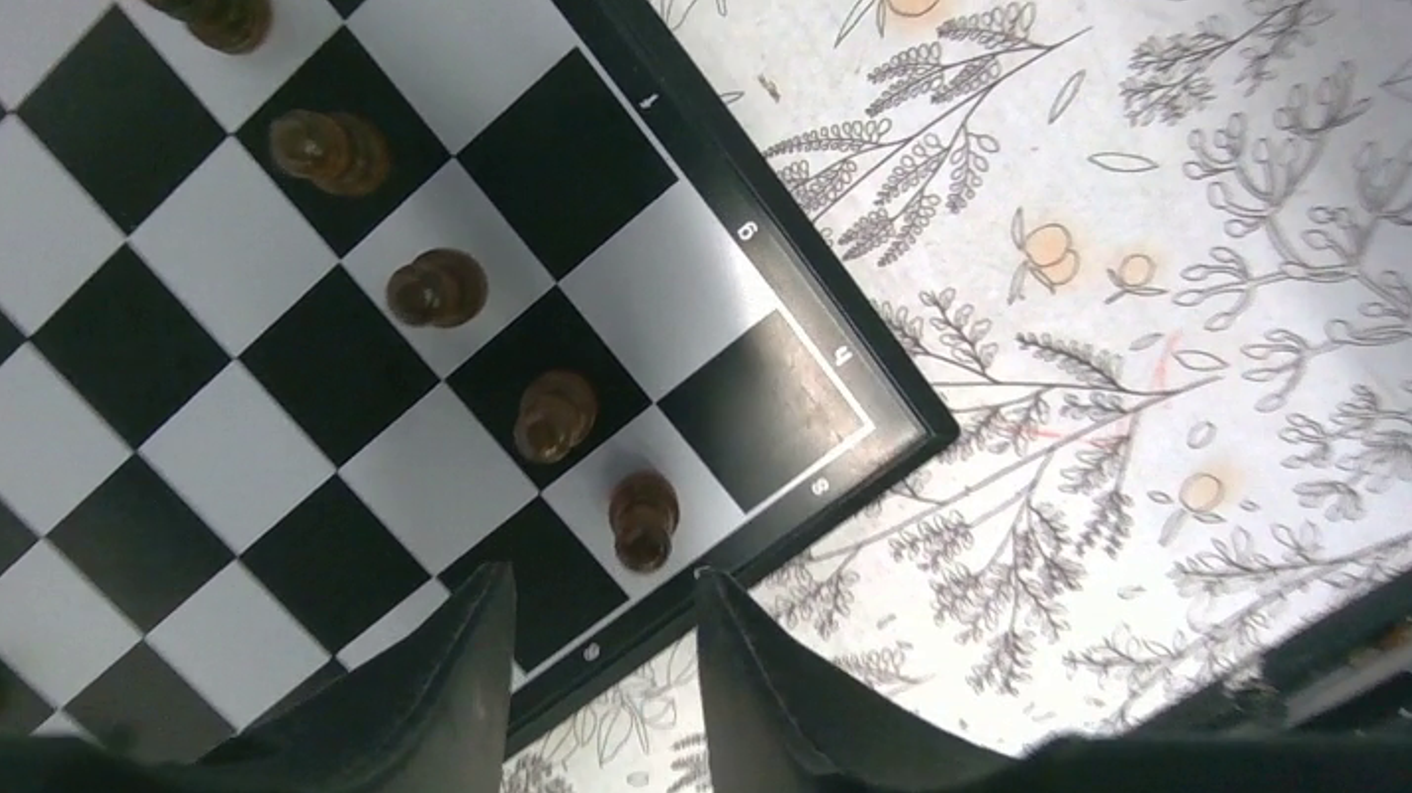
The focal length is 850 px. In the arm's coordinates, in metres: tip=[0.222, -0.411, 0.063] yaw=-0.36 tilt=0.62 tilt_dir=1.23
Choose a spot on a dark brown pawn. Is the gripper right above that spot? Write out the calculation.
Dark brown pawn: pixel (643, 499)
Where the gripper would land: (610, 559)
Offset right in the picture: about 0.007 m
Offset up in the picture: about 0.008 m
Picture right, in the arm's axes = (cos(yaw), sin(yaw)) = (cos(-0.36), sin(-0.36)) = (0.936, -0.352)
Picture up, in the arm's axes = (-sin(yaw), cos(yaw)) = (0.352, 0.936)
Move = offset right * picture right + offset up * picture up = 0.007 * (0.936, -0.352) + 0.008 * (0.352, 0.936) = (0.009, 0.005) m
Goal = tip + move = (0.222, -0.411) + (0.009, 0.005) = (0.231, -0.406) m
Length of the move = sqrt(0.009^2 + 0.005^2) = 0.010 m
Lined up (within 0.02 m)? 0.010 < 0.02, so yes
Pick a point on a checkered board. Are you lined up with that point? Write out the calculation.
Checkered board: pixel (171, 477)
Where the gripper would land: (610, 559)
Offset right in the picture: about -0.098 m
Offset up in the picture: about 0.009 m
Picture right, in the arm's axes = (cos(yaw), sin(yaw)) = (cos(-0.36), sin(-0.36)) = (0.936, -0.352)
Picture up, in the arm's axes = (-sin(yaw), cos(yaw)) = (0.352, 0.936)
Move = offset right * picture right + offset up * picture up = -0.098 * (0.936, -0.352) + 0.009 * (0.352, 0.936) = (-0.089, 0.043) m
Goal = tip + move = (0.222, -0.411) + (-0.089, 0.043) = (0.133, -0.368) m
Length of the move = sqrt((-0.089)^2 + 0.043^2) = 0.099 m
Lined up (within 0.02 m)? 0.099 >= 0.02, so no
